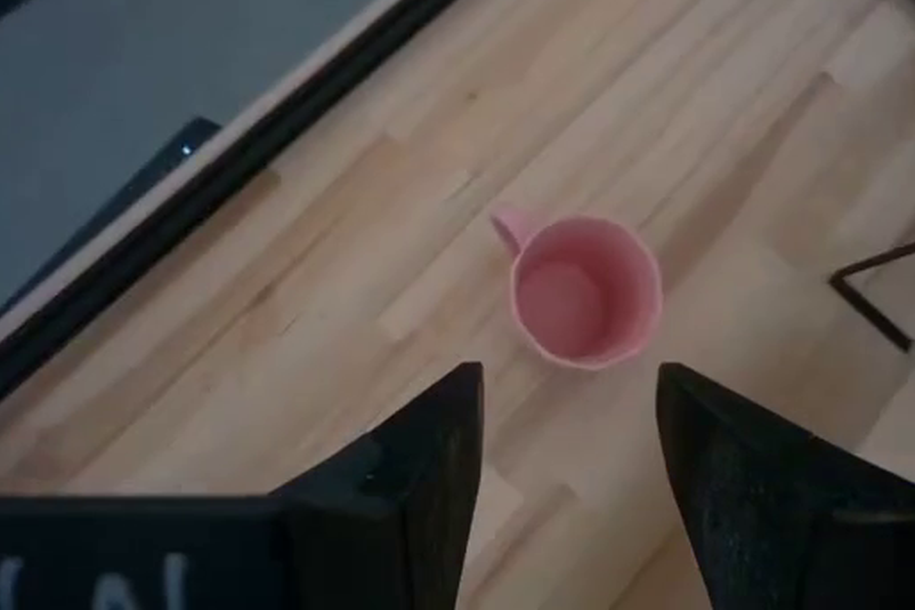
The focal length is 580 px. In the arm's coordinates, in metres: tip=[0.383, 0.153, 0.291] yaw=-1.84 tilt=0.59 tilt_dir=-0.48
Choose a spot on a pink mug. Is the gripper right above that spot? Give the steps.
Pink mug: pixel (584, 265)
Going straight down, the gripper lands at: (486, 418)
Error right in the picture ≈ 0.067 m
Error up in the picture ≈ 0.104 m
Picture right, in the arm's axes = (cos(yaw), sin(yaw)) = (cos(-1.84), sin(-1.84)) = (-0.266, -0.964)
Picture up, in the arm's axes = (-sin(yaw), cos(yaw)) = (0.964, -0.266)
Move = error right × picture right + error up × picture up = 0.067 × (-0.266, -0.964) + 0.104 × (0.964, -0.266) = (0.082, -0.092) m
Goal = tip + move = (0.383, 0.153) + (0.082, -0.092) = (0.465, 0.061) m
Distance to move = √(0.082² + (-0.092)²) = 0.123 m
Lined up (within 0.02 m)? 0.123 ≥ 0.02, so no
